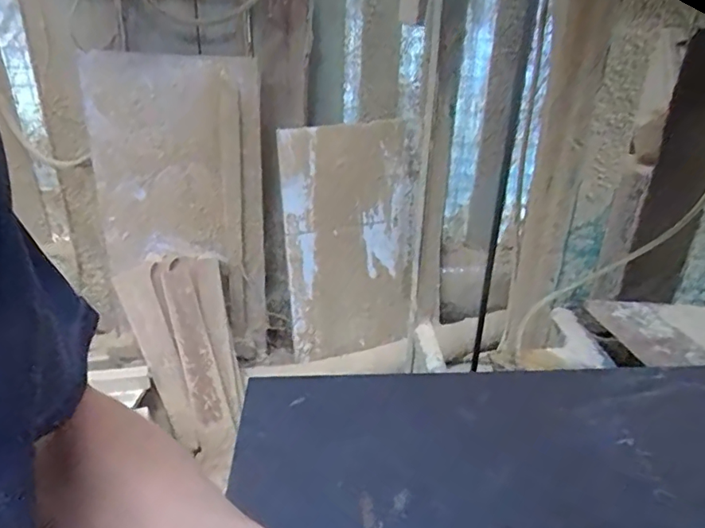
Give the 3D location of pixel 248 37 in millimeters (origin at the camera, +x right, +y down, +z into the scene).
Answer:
(-274, -598, 1374)

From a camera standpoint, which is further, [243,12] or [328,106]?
[328,106]

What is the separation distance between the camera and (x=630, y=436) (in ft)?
1.439

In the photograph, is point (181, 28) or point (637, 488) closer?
point (637, 488)

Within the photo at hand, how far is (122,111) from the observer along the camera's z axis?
1293mm

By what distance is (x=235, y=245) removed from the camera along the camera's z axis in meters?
1.432

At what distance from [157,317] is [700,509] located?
1228mm

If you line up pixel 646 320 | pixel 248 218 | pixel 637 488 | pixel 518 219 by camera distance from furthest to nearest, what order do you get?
1. pixel 518 219
2. pixel 248 218
3. pixel 646 320
4. pixel 637 488

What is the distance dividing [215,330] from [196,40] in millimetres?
735

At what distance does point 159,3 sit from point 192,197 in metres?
0.466

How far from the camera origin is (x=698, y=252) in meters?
0.737

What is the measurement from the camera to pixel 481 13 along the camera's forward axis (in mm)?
1462

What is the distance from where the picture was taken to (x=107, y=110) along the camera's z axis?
1288mm

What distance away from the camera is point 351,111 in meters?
1.505

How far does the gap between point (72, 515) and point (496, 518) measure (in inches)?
10.82

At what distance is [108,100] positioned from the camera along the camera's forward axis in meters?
1.282

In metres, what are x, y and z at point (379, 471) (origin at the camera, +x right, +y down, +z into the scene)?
(0.021, 0.164, 0.409)

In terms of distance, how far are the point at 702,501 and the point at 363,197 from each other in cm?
116.6

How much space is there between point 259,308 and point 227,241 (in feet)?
0.705

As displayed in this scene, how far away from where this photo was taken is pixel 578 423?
455 millimetres

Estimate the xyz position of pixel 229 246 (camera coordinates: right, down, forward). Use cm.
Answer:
(-33.8, -4.9, 142.9)

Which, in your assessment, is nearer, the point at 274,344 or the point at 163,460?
the point at 163,460

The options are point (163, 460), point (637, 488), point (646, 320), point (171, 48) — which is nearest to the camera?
point (163, 460)
